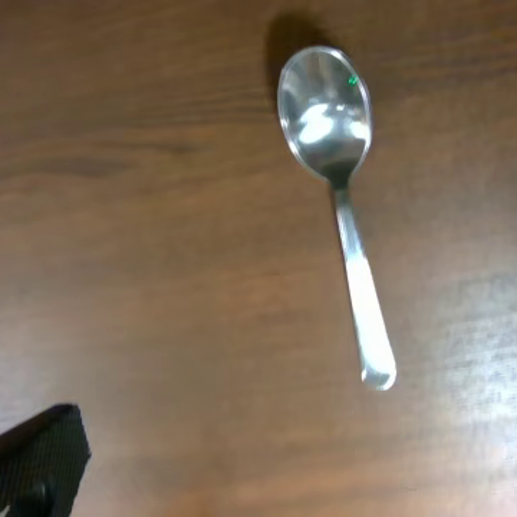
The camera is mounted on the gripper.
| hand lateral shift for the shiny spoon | Right 1 centimeter |
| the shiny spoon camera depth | 22 centimeters |
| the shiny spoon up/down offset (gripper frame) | Up 5 centimeters |
